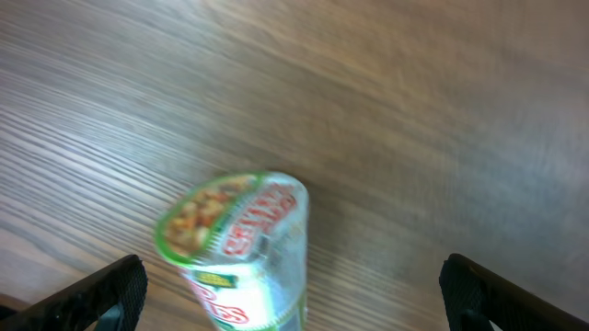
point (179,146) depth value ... 23 centimeters
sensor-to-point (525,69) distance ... 18 centimeters
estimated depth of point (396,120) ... 20 centimeters
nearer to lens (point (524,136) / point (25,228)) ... point (524,136)
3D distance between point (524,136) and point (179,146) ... 24 centimeters
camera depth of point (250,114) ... 21 centimeters
